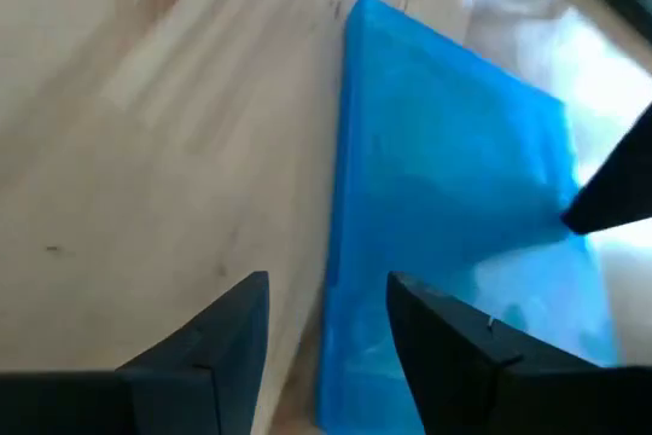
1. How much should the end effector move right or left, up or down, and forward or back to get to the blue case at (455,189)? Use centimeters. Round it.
Right by 6 cm, up by 1 cm, forward by 6 cm.
